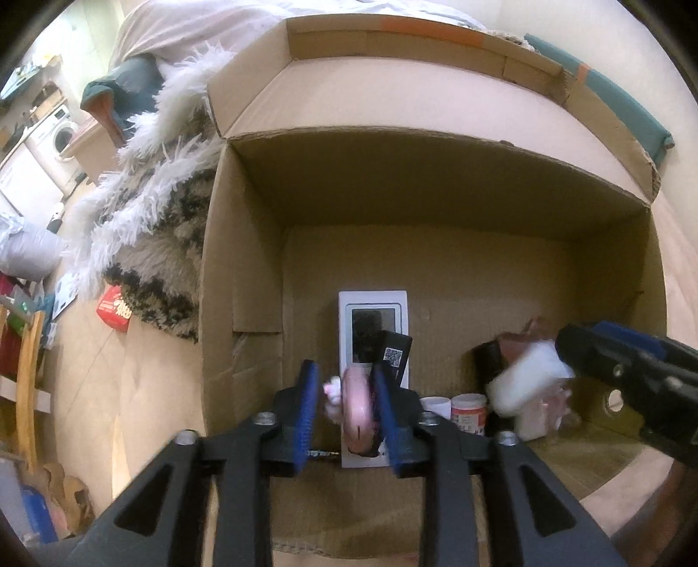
| depth at the surface at (403, 365) | 151 millimeters |
| the surface at (542, 340) distance from lens | 178 millimeters |
| deeper of the surface at (194, 369) and the surface at (176, 145) | the surface at (194, 369) |
| viewer distance to the surface at (333, 294) | 188 millimeters |
| distance from camera to the surface at (217, 210) | 94 millimeters |
| the surface at (542, 340) / the surface at (403, 365) distance | 132 millimeters |
| the surface at (539, 395) z distance from camera | 135 millimeters |
